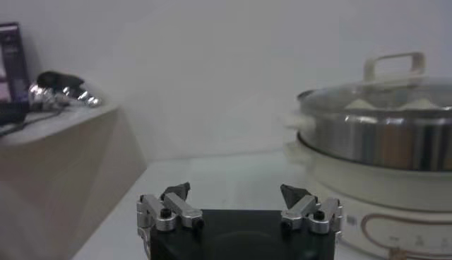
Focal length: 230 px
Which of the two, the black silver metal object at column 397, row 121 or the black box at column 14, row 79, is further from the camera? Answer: the black box
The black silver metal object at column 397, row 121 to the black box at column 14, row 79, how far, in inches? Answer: 39.4 inches
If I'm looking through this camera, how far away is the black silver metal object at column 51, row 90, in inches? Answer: 26.7 inches
